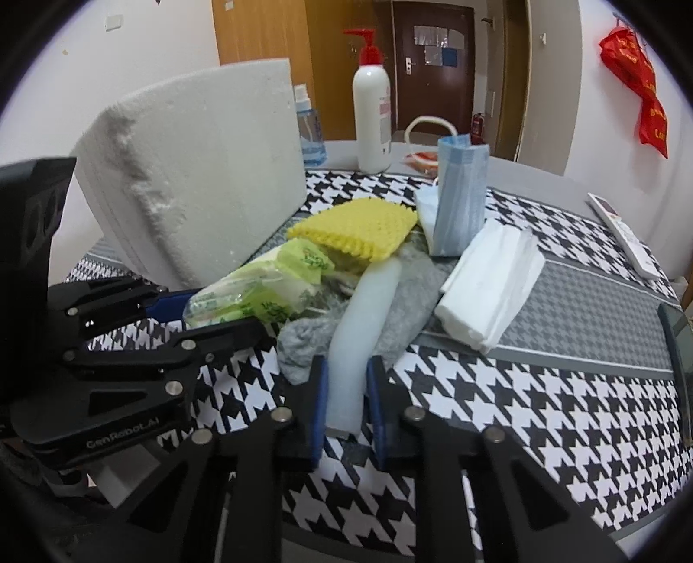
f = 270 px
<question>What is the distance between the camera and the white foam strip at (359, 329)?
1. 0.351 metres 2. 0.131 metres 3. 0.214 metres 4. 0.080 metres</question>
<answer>2. 0.131 metres</answer>
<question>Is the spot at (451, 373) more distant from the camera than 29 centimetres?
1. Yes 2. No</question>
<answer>2. No</answer>
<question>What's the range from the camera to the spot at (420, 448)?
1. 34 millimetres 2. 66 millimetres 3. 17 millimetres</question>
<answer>2. 66 millimetres</answer>
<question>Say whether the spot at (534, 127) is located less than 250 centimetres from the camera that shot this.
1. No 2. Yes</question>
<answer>2. Yes</answer>
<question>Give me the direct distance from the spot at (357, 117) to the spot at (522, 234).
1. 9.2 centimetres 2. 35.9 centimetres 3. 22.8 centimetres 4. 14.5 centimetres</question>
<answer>3. 22.8 centimetres</answer>
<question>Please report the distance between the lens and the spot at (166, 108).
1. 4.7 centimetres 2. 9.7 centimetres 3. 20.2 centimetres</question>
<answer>2. 9.7 centimetres</answer>
